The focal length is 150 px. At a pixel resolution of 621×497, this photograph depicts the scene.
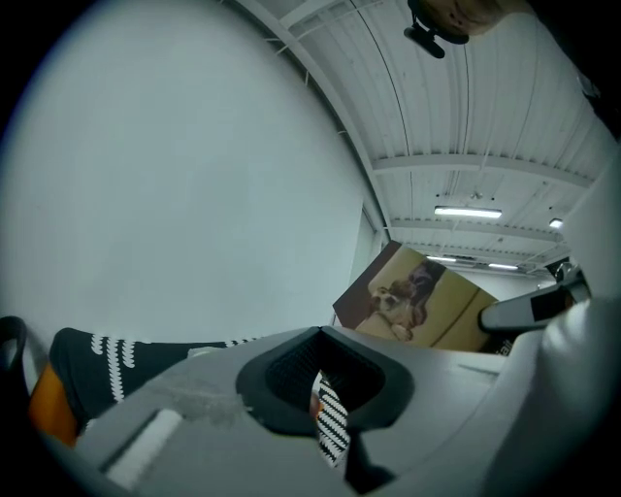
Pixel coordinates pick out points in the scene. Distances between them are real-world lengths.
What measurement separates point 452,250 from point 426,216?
2.093 m

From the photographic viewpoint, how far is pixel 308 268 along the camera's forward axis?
1.133m

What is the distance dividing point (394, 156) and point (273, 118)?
1.697 meters

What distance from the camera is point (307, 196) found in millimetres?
1076

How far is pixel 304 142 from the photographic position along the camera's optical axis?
3.289 ft

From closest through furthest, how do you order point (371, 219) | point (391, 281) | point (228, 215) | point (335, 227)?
point (391, 281) < point (228, 215) < point (335, 227) < point (371, 219)

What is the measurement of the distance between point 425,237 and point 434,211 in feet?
4.821

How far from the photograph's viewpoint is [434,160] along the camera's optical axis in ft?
4.478

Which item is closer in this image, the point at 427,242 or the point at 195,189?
the point at 195,189

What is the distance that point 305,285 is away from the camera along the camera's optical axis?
3.648 ft

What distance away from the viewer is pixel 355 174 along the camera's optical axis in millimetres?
1888

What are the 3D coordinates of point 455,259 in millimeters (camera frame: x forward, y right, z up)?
(3782, 4372, -219)

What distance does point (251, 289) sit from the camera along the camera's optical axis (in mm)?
733

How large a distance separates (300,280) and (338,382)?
100.1 cm

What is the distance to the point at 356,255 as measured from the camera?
8.415ft

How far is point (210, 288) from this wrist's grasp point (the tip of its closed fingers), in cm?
66.9

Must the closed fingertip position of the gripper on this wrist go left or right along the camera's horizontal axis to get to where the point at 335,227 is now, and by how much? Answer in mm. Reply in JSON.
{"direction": "right", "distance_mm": 145}

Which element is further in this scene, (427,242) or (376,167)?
(427,242)

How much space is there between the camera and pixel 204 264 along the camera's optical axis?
1.751 ft

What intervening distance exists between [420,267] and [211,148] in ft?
2.846

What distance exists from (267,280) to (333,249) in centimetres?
78.6

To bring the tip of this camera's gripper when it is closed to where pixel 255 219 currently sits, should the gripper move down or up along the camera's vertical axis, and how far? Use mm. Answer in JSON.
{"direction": "up", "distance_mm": 229}

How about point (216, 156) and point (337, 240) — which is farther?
point (337, 240)

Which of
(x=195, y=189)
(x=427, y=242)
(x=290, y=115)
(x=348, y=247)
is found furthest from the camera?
(x=427, y=242)

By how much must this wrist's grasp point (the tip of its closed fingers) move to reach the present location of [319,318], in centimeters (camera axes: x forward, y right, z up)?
(119.1, -1.0, -55.9)

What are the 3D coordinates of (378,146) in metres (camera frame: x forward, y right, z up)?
(1.622, 0.774, 1.408)

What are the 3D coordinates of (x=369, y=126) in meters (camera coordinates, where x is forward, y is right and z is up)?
(1.385, 0.581, 1.494)
